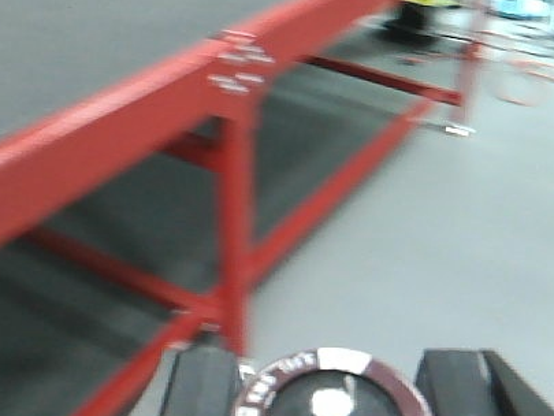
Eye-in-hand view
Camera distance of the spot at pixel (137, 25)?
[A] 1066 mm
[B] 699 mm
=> [A]
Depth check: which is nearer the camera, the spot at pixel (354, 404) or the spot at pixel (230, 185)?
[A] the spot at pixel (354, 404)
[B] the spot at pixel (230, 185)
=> [A]
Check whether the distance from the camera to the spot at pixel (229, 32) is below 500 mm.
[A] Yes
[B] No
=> [B]
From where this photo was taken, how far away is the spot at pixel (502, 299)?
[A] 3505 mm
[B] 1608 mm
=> [B]
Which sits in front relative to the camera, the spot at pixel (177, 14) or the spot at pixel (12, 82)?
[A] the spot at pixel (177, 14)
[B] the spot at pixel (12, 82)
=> [B]
